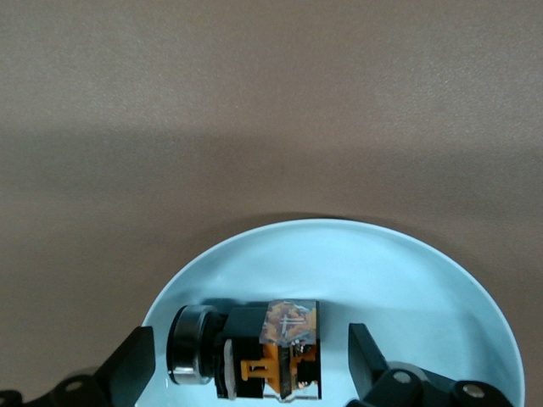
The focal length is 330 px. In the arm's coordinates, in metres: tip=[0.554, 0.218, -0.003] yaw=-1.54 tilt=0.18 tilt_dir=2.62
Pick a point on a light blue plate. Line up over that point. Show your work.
Light blue plate: pixel (407, 281)
Where the gripper would land: (253, 331)
Gap right in the picture ≈ 0.075 m
Gap up in the picture ≈ 0.027 m
Picture right, in the arm's axes = (cos(yaw), sin(yaw)) = (cos(-1.54), sin(-1.54)) = (0.031, -1.000)
Picture up, in the arm's axes = (-sin(yaw), cos(yaw)) = (1.000, 0.031)
Move = gap right × picture right + gap up × picture up = 0.075 × (0.031, -1.000) + 0.027 × (1.000, 0.031) = (0.029, -0.074) m
Goal = tip + move = (0.554, 0.218) + (0.029, -0.074) = (0.583, 0.144) m
Distance to move = √(0.029² + (-0.074)²) = 0.079 m
Lined up to begin with (within 0.02 m)? 0.079 ≥ 0.02, so no
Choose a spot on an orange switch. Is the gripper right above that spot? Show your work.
Orange switch: pixel (266, 349)
Where the gripper would land: (253, 331)
Gap right in the picture ≈ 0.010 m
Gap up in the picture ≈ 0.011 m, ignoring height (the point only appears below the landing spot because of the viewpoint)
Picture right, in the arm's axes = (cos(yaw), sin(yaw)) = (cos(-1.54), sin(-1.54)) = (0.031, -1.000)
Picture up, in the arm's axes = (-sin(yaw), cos(yaw)) = (1.000, 0.031)
Move = gap right × picture right + gap up × picture up = 0.010 × (0.031, -1.000) + 0.011 × (1.000, 0.031) = (0.011, -0.010) m
Goal = tip + move = (0.554, 0.218) + (0.011, -0.010) = (0.565, 0.208) m
Distance to move = √(0.011² + (-0.010)²) = 0.015 m
Lined up (within 0.02 m)? 0.015 < 0.02, so yes
